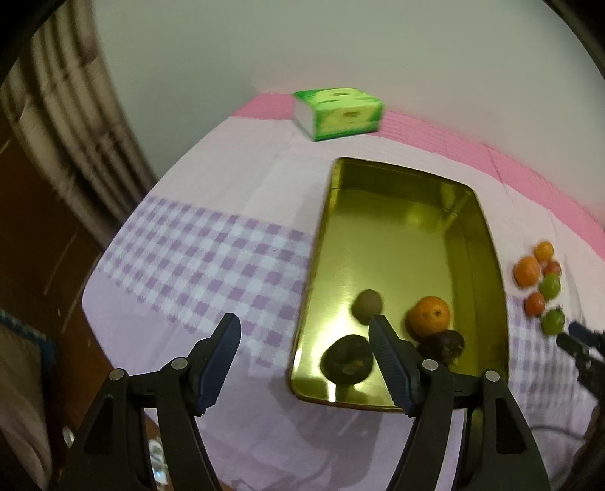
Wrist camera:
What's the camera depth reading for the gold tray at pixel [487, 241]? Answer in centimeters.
About 18.1cm from the camera.

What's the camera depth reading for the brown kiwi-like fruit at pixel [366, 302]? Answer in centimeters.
About 17.9cm from the camera.

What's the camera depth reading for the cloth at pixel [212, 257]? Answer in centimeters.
About 22.9cm from the camera.

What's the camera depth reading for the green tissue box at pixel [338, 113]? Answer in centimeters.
About 30.6cm from the camera.

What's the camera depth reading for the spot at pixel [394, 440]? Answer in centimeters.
About 13.3cm from the camera.

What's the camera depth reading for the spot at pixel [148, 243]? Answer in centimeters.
About 24.2cm from the camera.

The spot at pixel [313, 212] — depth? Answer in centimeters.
25.7cm or so.

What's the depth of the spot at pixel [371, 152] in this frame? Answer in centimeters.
Somewhere near 32.7cm.

